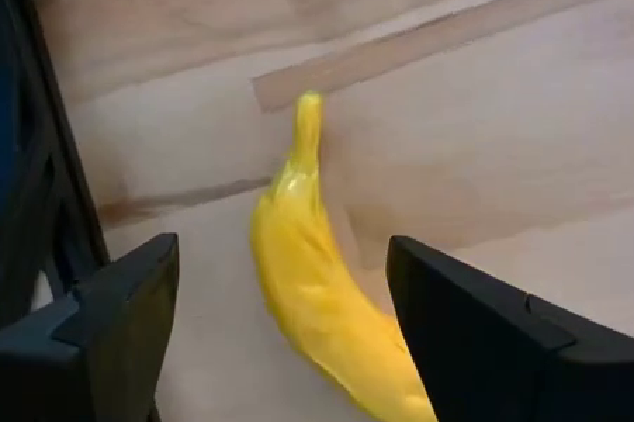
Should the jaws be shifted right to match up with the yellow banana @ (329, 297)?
yes
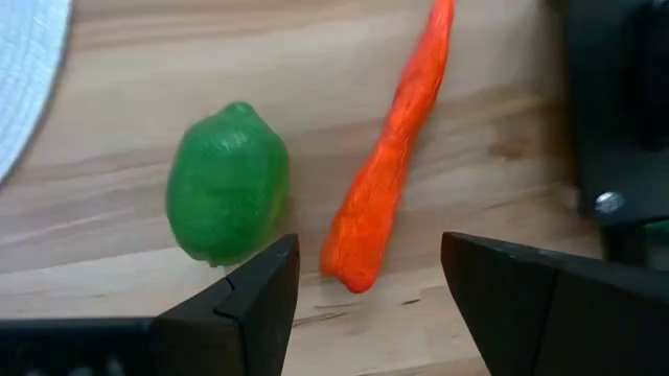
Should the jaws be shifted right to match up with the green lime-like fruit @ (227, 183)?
no
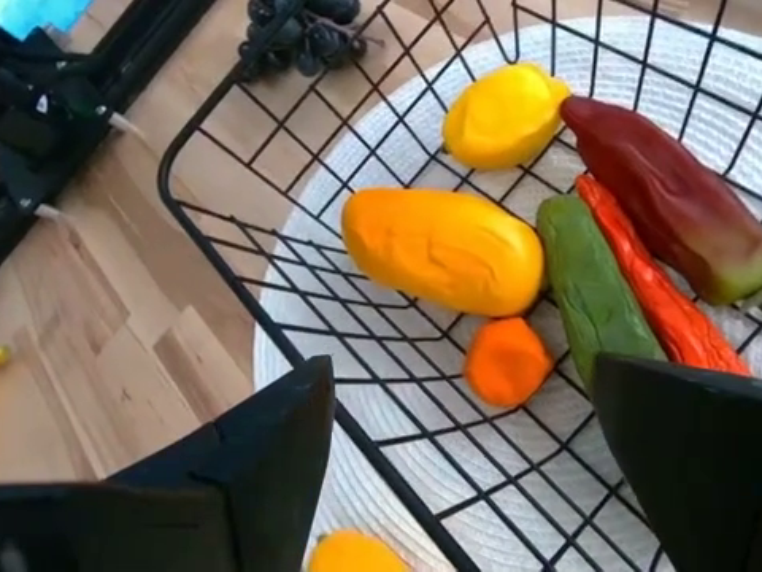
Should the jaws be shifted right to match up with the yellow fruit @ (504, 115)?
yes
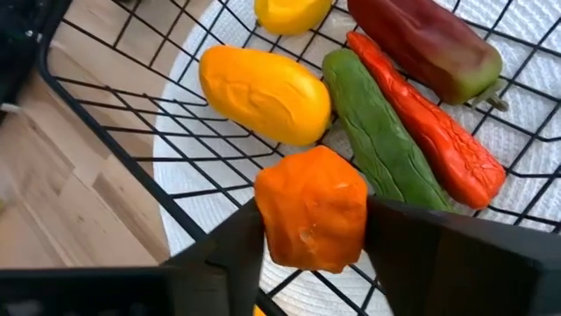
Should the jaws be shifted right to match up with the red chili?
yes
